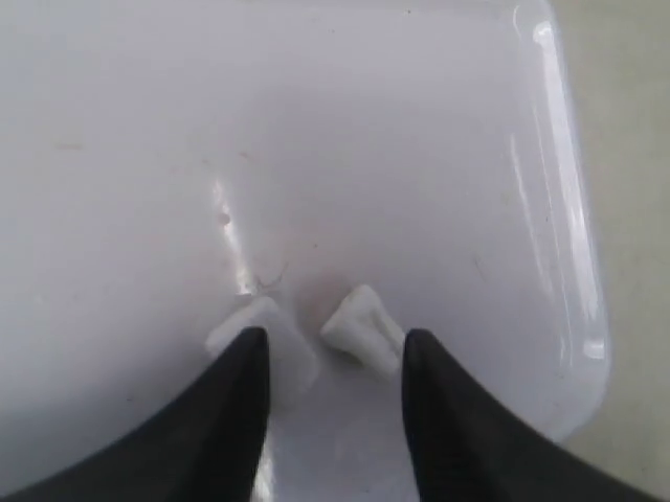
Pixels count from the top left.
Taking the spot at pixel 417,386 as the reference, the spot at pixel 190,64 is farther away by 4 cm.
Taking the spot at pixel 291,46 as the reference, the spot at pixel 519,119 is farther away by 6 cm.
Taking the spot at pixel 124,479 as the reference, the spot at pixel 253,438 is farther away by 4 cm.
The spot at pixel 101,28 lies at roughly 13 cm from the camera.
